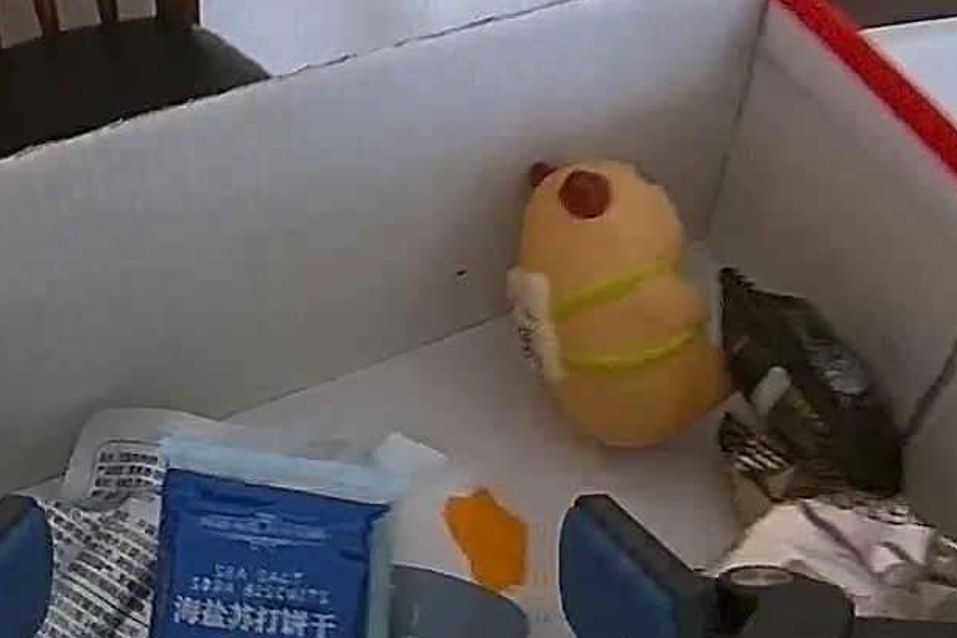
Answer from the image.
(1) Pulling a string tight with the printed white wrapper seen at [88, 604] as the anchor and the yellow plush toy as the far end, which way does it stretch in the image, left or right?
Solution: right
(2) If a scanner bar swept this photo starting at its right side, which would it pass over later, the blue biscuit packet seen at [267, 612] or the black wrapper seen at [797, 378]?
Solution: the blue biscuit packet
(3) If the box drawn around the black wrapper seen at [797, 378] is expanded until it covers the yellow plush toy too, which vertical edge of the box stays where it was, the left or right one?
Solution: right
(4) In a left-to-right scan of the image, is the white cardboard box seen at [259, 198] met before or after the midpoint?
Solution: before
(5) After swapping the positions of the printed white wrapper seen at [88, 604] and the blue biscuit packet seen at [267, 612] in an editor, which side of the blue biscuit packet seen at [267, 612] is the printed white wrapper seen at [88, 604] on, left or right?
Solution: right
